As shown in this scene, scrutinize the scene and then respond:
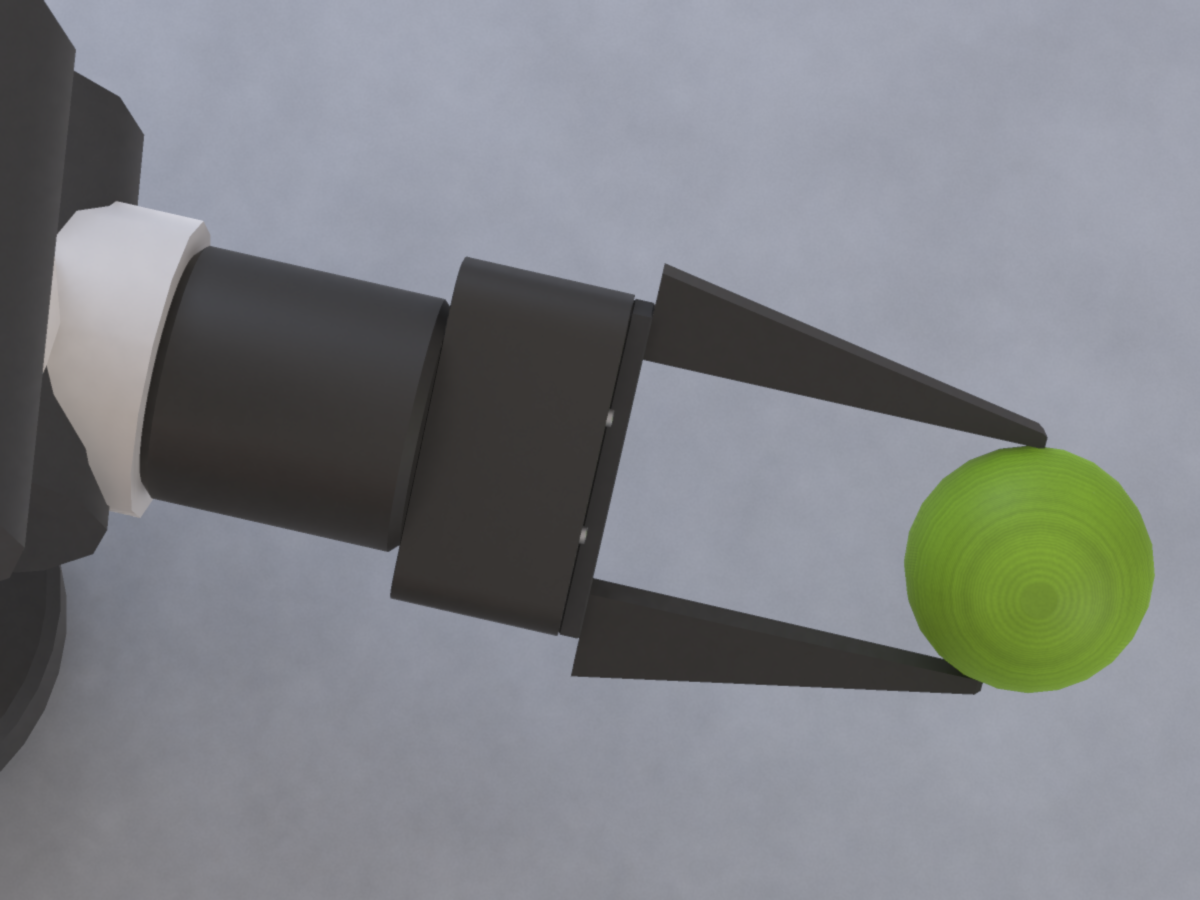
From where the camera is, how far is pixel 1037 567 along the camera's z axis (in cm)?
77.0

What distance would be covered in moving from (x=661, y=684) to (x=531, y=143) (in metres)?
0.19

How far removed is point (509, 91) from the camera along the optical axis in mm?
997

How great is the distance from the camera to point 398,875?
0.91 meters

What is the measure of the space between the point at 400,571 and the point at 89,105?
154mm

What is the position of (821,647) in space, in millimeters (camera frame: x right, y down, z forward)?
(62, 55, 808)

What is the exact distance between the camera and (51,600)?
888mm

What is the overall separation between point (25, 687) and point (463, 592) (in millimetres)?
160

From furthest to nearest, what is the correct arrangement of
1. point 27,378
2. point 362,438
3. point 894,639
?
point 894,639, point 362,438, point 27,378

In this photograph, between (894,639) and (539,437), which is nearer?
(539,437)

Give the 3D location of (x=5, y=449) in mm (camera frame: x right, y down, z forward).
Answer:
(-125, 0, 610)

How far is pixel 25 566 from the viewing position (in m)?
0.83

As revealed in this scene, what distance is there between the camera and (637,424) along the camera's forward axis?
0.96m

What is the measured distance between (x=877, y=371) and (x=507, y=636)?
197mm

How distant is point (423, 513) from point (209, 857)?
168 mm

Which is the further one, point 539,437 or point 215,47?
point 215,47

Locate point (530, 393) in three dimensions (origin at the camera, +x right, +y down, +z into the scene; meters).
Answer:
(-0.019, -0.015, 0.787)

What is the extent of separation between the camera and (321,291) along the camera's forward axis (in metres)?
0.79

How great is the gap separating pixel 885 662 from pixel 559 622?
9.2cm

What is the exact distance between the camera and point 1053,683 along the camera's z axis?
2.585 ft

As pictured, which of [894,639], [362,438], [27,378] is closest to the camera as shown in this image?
[27,378]

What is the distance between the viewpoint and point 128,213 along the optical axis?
31.27 inches

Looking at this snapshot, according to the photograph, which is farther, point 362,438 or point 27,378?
point 362,438
